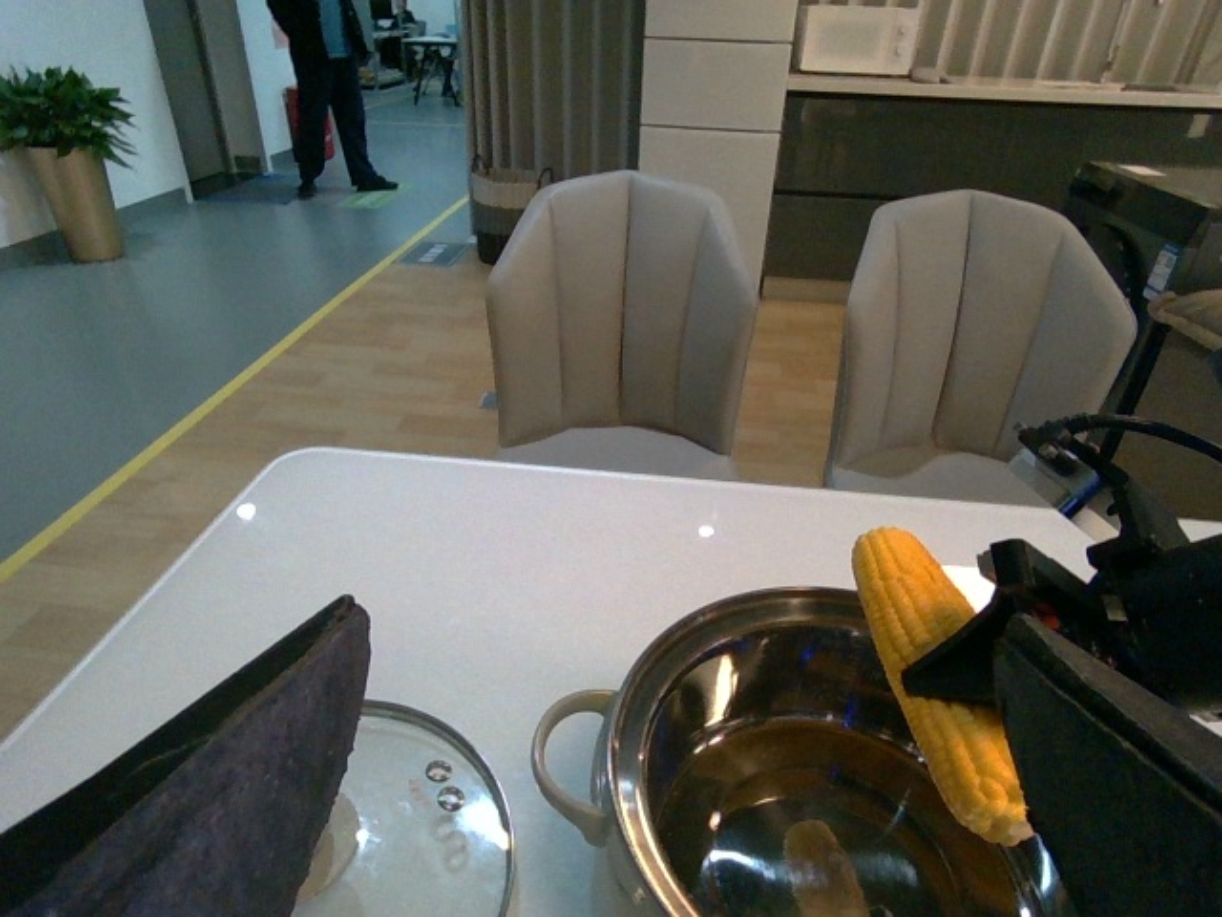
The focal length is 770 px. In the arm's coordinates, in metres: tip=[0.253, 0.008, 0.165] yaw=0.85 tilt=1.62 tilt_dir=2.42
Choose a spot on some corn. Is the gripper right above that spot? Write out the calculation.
Corn: pixel (911, 604)
Spot straight below the gripper: below the picture
Offset right in the picture ≈ 0.127 m
Offset up in the picture ≈ 0.185 m
Picture right, in the arm's axes = (cos(yaw), sin(yaw)) = (cos(0.85), sin(0.85)) = (0.660, 0.751)
Picture up, in the arm's axes = (-sin(yaw), cos(yaw)) = (-0.751, 0.660)
Move = offset right × picture right + offset up × picture up = 0.127 × (0.660, 0.751) + 0.185 × (-0.751, 0.660) = (-0.055, 0.217) m
Target = tip + move = (0.253, 0.008) + (-0.055, 0.217) = (0.198, 0.225) m
Length of the move = √((-0.055)² + 0.217²) = 0.224 m
Lined up (within 0.02 m)? 0.224 ≥ 0.02, so no
